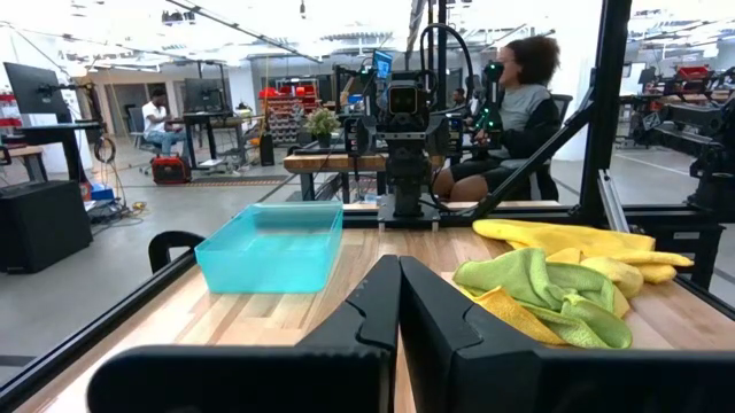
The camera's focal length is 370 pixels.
The front-to-back separation from the spot at pixel (366, 295) back to the spot at pixel (513, 182) is 65.1 centimeters.
Seen from the camera, the spot at pixel (593, 321) lies at a depth of 36.3 centimeters.
Of the spot at pixel (389, 137) and the spot at pixel (142, 92), the one farther from the camera is the spot at pixel (142, 92).
Looking through the camera, the spot at pixel (539, 223) is about 73.5 centimeters away.
